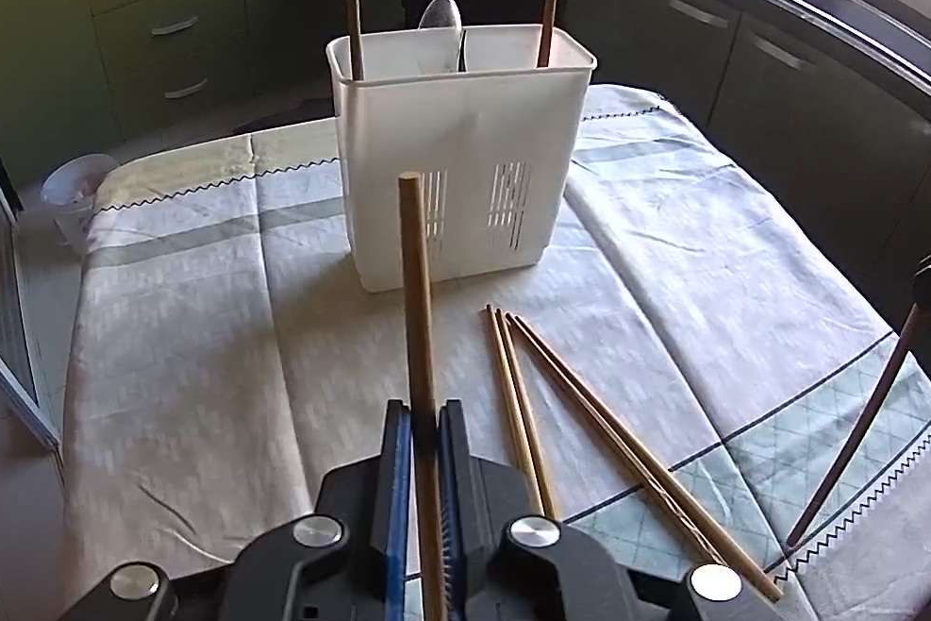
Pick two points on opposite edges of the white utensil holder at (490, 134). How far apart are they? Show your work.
Real size ~ 13.8 cm
Edges: (341, 166), (575, 139)
Size in pixels = sqrt((575 - 341)**2 + (166 - 139)**2) = 236 px
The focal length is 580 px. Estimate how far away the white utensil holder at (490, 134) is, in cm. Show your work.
Distance from the camera = focal length * real size / size in pixels = 580 * 13.8 / 236 = 33.9 cm
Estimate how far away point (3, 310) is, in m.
1.040
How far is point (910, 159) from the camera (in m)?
0.646
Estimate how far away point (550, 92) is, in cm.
30.2
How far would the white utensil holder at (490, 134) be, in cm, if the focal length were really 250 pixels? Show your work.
Distance from the camera = focal length * real size / size in pixels = 250 * 13.8 / 236 = 14.6 cm
